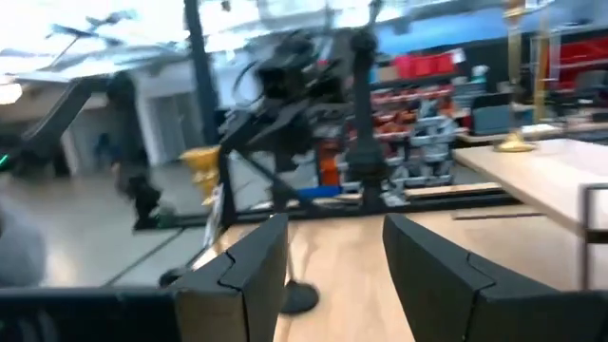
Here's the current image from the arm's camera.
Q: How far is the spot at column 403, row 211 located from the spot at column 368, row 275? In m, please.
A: Straight line: 0.274 meters.
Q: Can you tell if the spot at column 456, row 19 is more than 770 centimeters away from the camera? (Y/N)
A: N
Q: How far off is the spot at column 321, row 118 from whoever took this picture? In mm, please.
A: 364 millimeters from the camera.
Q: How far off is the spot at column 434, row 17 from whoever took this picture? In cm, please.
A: Depth: 433.5 centimeters.
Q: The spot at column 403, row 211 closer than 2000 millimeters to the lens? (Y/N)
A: Y
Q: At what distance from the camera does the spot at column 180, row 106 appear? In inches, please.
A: 193.4 inches or so.
